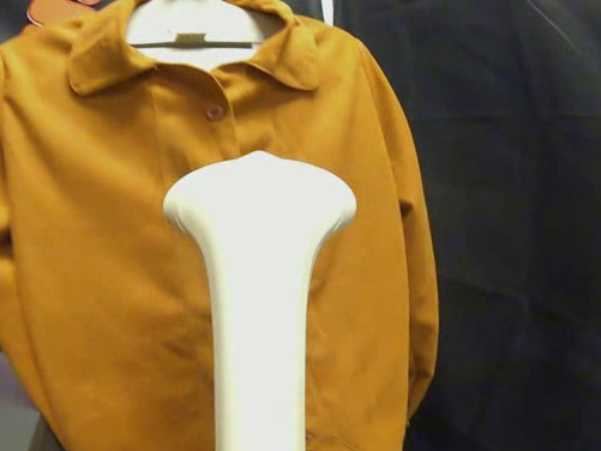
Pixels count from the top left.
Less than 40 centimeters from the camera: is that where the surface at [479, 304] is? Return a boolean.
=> False
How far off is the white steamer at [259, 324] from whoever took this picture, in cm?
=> The white steamer at [259, 324] is at a depth of 12.4 centimeters.
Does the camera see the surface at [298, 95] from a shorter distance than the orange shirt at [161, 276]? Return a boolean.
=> False
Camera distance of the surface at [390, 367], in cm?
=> Along the camera's viewing axis, the surface at [390, 367] is 38.2 centimeters out.
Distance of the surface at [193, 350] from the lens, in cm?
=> Looking through the camera, the surface at [193, 350] is about 29.7 centimeters away.
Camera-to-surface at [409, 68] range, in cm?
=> The surface at [409, 68] is at a depth of 87.1 centimeters.
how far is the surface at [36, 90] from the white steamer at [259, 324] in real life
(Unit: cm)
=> The Euclidean distance from the white steamer at [259, 324] to the surface at [36, 90] measures 32.4 centimeters.
